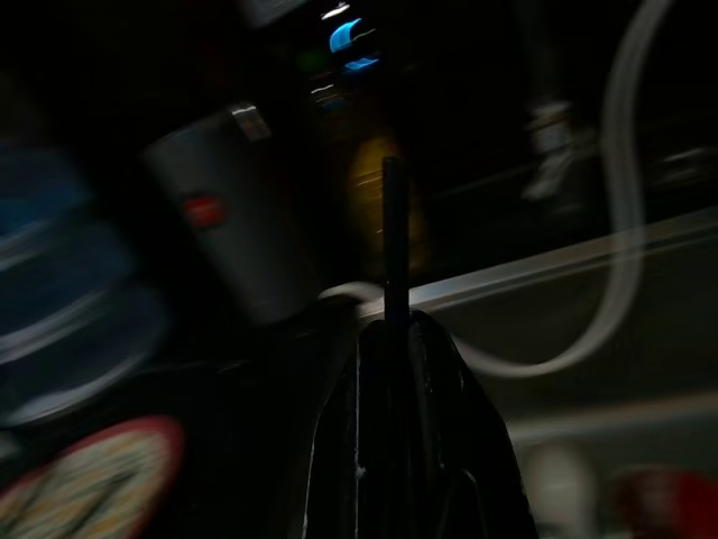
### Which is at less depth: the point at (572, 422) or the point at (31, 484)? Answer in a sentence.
Of the two, the point at (572, 422) and the point at (31, 484), the one nearest the camera is the point at (31, 484).

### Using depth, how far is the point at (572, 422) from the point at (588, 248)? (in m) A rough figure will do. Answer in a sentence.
From the point at (572, 422) to the point at (588, 248) it is 0.19 m.

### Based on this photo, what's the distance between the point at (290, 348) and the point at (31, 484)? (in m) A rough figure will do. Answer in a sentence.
The distance separating the point at (290, 348) and the point at (31, 484) is roughly 0.26 m.

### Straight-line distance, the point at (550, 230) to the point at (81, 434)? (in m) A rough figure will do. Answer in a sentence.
In the real scene, the point at (550, 230) and the point at (81, 434) are separated by 0.53 m, point to point.

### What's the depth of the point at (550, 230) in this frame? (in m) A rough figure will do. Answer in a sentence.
The distance from the camera to the point at (550, 230) is 0.46 m.

